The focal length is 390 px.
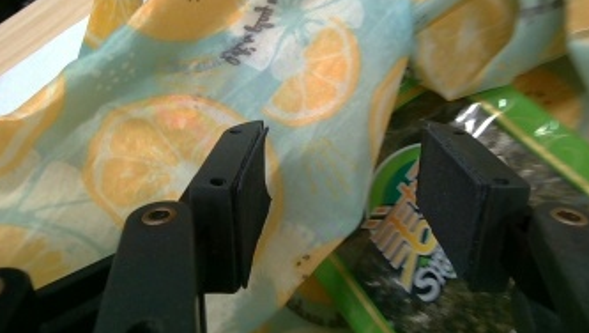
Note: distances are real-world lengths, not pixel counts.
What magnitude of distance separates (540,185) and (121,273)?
131 millimetres

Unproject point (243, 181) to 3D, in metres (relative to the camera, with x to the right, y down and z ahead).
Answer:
(-0.010, 0.003, 0.081)

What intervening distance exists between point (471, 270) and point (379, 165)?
70mm

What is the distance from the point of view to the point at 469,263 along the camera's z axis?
82 millimetres

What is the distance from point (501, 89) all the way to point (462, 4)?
3.8 cm

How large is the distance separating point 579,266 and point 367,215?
0.086m

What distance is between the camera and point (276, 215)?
0.358 ft

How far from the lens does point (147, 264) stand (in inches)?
2.45

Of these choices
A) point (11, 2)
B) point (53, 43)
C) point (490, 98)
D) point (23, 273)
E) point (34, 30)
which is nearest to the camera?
point (23, 273)

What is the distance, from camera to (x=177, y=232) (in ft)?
0.226

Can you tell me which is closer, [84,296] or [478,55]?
[84,296]

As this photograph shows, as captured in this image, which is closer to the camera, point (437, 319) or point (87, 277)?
point (87, 277)

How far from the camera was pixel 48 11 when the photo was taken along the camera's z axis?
12.66 inches

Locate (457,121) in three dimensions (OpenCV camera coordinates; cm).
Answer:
(6.4, -1.8, 14.6)

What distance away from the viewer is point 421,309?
0.125 metres

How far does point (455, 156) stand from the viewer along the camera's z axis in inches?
3.44

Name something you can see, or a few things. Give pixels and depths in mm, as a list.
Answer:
- packet (565, 160): 128 mm

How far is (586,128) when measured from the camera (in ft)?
0.442
